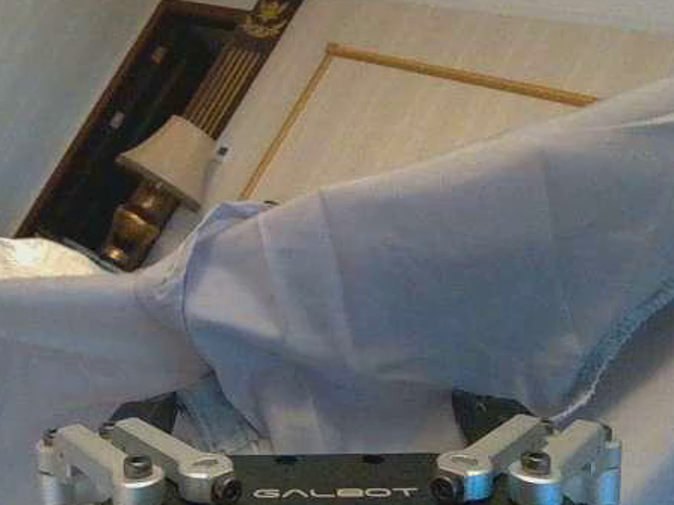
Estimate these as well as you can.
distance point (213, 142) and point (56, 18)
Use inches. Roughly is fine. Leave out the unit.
57
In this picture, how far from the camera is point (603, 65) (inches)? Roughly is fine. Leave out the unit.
86
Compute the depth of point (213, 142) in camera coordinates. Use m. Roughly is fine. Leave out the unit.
2.70
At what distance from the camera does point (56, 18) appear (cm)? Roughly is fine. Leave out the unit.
328
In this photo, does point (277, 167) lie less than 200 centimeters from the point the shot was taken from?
no
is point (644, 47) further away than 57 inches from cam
yes
